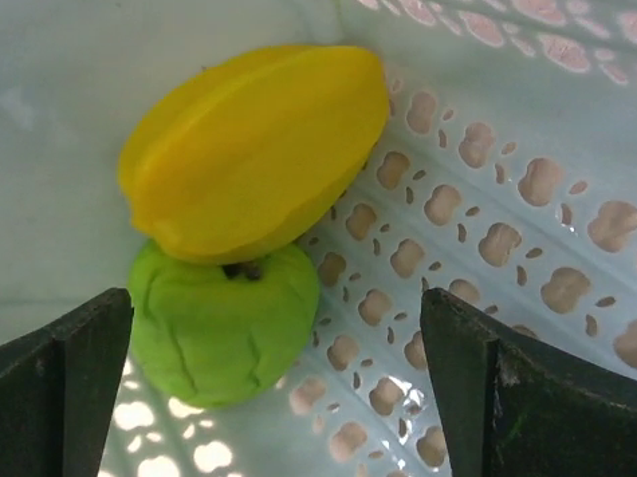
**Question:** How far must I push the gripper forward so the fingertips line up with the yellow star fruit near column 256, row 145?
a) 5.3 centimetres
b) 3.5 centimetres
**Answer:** b) 3.5 centimetres

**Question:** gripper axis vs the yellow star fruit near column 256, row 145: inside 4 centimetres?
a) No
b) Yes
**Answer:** b) Yes

